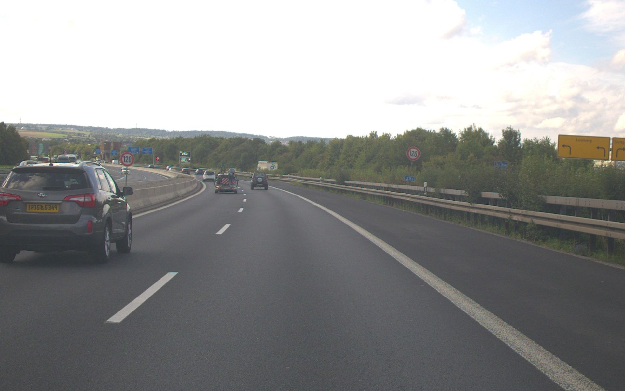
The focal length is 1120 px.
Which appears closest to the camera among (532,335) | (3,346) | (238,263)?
(3,346)

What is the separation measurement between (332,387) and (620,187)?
16.8m

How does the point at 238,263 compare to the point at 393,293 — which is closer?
the point at 393,293

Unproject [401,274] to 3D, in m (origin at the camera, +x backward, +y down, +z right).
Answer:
(-17.68, 1.30, 1.44)

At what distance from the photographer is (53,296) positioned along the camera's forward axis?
46.1ft

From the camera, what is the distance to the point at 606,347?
33.1ft

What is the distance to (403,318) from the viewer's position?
12.2 m

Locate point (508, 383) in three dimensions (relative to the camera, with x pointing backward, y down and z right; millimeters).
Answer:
(-8371, 1429, 1485)

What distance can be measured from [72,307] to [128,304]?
0.64 metres

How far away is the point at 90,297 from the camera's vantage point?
13.9 metres

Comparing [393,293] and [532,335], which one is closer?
[532,335]

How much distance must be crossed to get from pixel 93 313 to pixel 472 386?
18.1 ft

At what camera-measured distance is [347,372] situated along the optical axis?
8.89 meters

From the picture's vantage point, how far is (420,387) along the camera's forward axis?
321 inches

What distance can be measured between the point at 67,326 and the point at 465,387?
15.5 feet

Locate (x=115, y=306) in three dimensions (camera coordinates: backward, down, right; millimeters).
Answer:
(-13143, 1342, -2299)

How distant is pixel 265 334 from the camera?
1083 centimetres

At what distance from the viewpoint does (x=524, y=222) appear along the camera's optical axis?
31040 millimetres

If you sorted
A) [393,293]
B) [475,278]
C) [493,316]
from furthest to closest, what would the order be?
[475,278], [393,293], [493,316]

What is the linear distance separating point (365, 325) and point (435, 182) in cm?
3827

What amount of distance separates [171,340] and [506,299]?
5.35 meters

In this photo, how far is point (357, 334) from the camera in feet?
35.9
